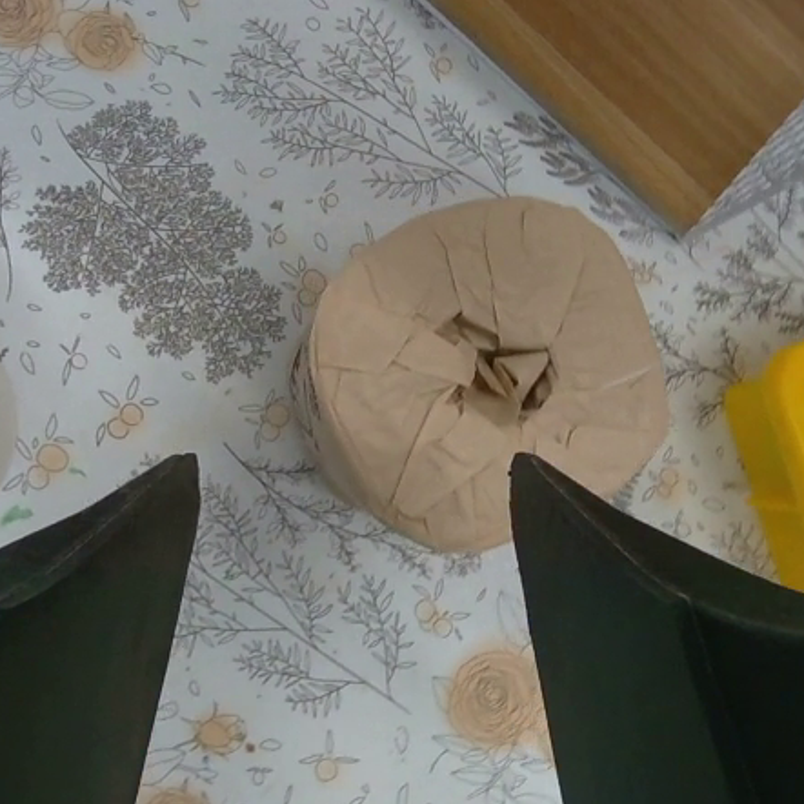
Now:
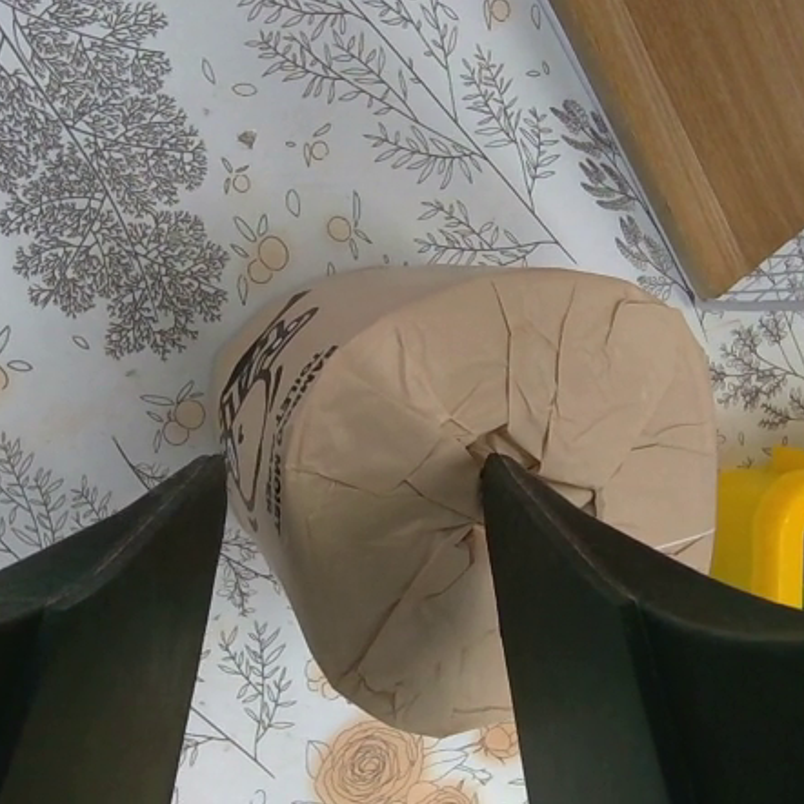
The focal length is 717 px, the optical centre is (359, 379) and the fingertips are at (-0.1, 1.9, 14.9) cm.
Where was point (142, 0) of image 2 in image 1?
[187, 134]
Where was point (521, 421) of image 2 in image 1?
[471, 306]
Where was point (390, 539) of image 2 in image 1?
[394, 404]
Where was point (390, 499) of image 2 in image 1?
[386, 375]
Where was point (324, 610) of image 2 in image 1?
[358, 465]
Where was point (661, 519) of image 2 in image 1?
[606, 359]
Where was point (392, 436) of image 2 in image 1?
[377, 332]
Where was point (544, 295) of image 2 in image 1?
[465, 219]
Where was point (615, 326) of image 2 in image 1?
[526, 228]
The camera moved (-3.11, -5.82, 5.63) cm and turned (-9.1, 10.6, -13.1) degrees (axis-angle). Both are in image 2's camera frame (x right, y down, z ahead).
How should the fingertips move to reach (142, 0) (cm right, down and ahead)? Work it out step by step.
Same point in image 1: (187, 134)
Lens distortion: small
Corrected for the turn = (187, 134) rotated by (9.1, -10.6, 13.1) degrees = (104, -76)
Shift in y = -76 - 0 = -76 px
Pixels from centre = -76 - 379 = -455 px
Depth = (focal length * move down - pixels from centre * move ahead) / shift = (717 * (-5.82) - (-455) * 5.63) / (-76) = (-4172.94 - (-2561.65)) / (-76) = -1611.29 / (-76) = 21.2 cm
Right of the camera = (x - centre x) * depth / focal length = (142 - 359) * 21.2 / 717 = -6.4 cm
Down from the camera = (y - centre y) * depth / focal length = (0 - 379) * 21.2 / 717 = -11.2 cm
From the fingertips = (right, down, depth) - fingertips = (-6.4, -11.2, 21.2) - (-0.1, 1.9, 14.9) = (-6.3, -13.1, 6.3) cm
Between the fingers? no
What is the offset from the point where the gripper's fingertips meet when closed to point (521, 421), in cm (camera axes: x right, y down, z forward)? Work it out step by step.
Same point in image 1: (471, 306)
Lens distortion: small
Corrected for the turn = (471, 306) rotated by (9.1, -10.6, 13.1) degrees = (366, 203)
Shift in y = 203 - 421 = -218 px
Pixels from centre = 203 - 379 = -176 px
Depth = (focal length * move down - pixels from centre * move ahead) / shift = (717 * (-5.82) - (-176) * 5.63) / (-218) = (-4172.94 - (-990.88)) / (-218) = -3182.06 / (-218) = 14.6 cm
Right of the camera = (x - centre x) * depth / focal length = (521 - 359) * 14.6 / 717 = 3.3 cm
Down from the camera = (y - centre y) * depth / focal length = (421 - 379) * 14.6 / 717 = 0.9 cm
From the fingertips = (right, down, depth) - fingertips = (3.3, 0.9, 14.6) - (-0.1, 1.9, 14.9) = (3.4, -1.0, -0.3) cm
Between the fingers? maybe
